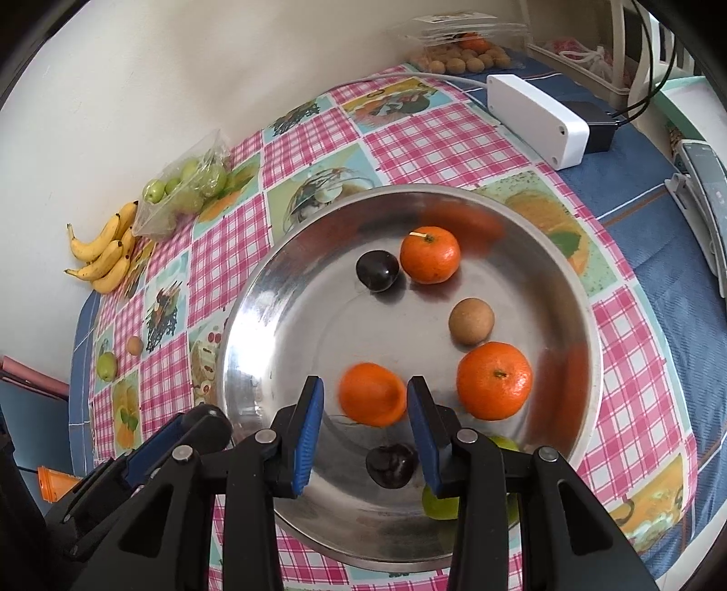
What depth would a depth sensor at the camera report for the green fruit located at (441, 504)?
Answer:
10.6 cm.
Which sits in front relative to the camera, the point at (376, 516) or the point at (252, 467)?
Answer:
The point at (252, 467).
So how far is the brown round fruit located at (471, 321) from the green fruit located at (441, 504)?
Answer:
9.5 cm.
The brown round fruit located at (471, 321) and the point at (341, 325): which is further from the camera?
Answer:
The point at (341, 325).
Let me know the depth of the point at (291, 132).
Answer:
31.9 cm.
